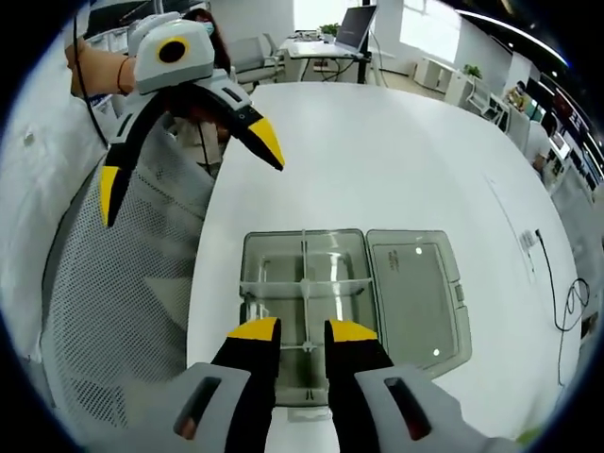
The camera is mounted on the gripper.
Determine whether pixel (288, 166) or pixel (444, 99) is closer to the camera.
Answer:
Pixel (288, 166)
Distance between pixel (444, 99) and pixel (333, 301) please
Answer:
473.6 centimetres
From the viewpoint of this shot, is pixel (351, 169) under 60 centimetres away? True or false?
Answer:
True
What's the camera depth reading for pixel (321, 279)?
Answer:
21.4 centimetres
